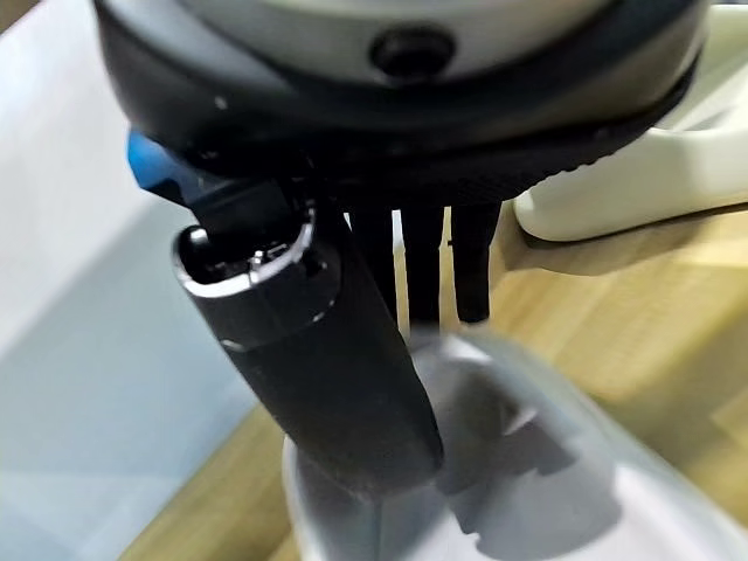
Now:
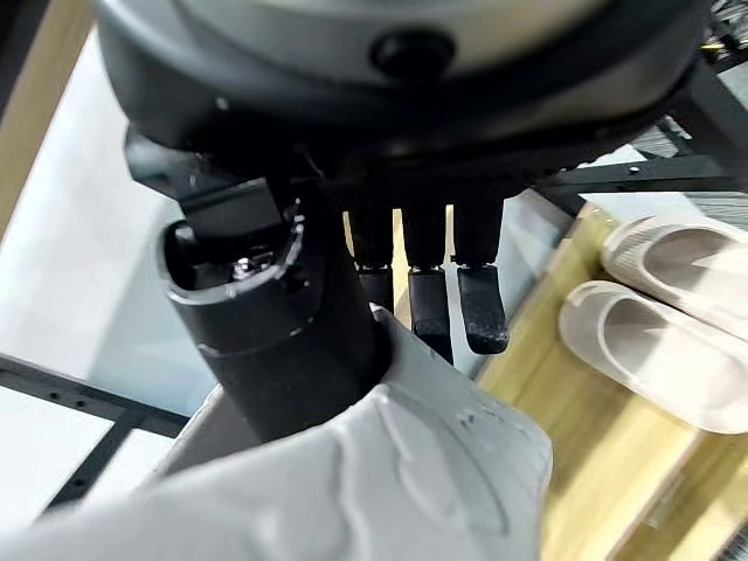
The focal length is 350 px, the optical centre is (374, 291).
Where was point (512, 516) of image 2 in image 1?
out of view
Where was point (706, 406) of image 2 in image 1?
out of view
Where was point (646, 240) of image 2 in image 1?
out of view
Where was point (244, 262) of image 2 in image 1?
moved
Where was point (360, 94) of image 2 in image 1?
on the gripper
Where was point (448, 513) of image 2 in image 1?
out of view
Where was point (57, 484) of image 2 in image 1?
out of view
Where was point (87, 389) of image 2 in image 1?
out of view
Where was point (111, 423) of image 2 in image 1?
out of view
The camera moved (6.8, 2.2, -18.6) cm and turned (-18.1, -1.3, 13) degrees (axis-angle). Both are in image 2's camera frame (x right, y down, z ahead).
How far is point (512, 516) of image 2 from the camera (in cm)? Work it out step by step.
In image 1: out of view, so can't triangulate
Depth by eye ≈ 6.0 cm
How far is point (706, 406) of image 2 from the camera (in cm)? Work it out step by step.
In image 1: out of view, so can't triangulate
Depth by eye ≈ 31.4 cm
